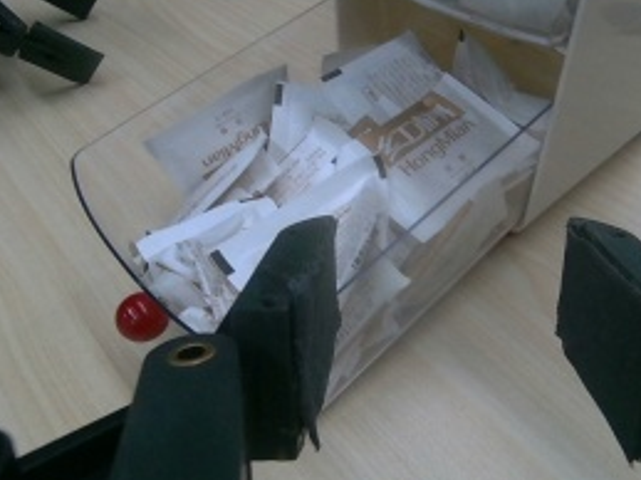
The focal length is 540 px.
How far is the spot at pixel x=266, y=134 from me, looking through this camera? A rough figure will do. Say it as you would aloud.
Answer: twenty-four centimetres
How far is the spot at pixel x=622, y=110 from me, looking through this camera? A rough figure will do. Say it as you would aloud.
Answer: twenty-two centimetres
How far is the spot at pixel x=478, y=374 from me, looking through this camera? A rough figure will do. Say it as you would aloud.
Answer: twenty centimetres
How far is the spot at pixel x=567, y=149 from me, looking through this camera? A rough figure will do. Say it as you would aloud.
Answer: twenty centimetres
How far is the spot at pixel x=402, y=115 from me, looking through this camera? A rough figure will do. Say it as you would aloud.
Answer: twenty-one centimetres
How far is the spot at pixel x=28, y=196 from me, looking through this camera? A rough figure will do. Say it as you would aloud.
Answer: twenty-nine centimetres
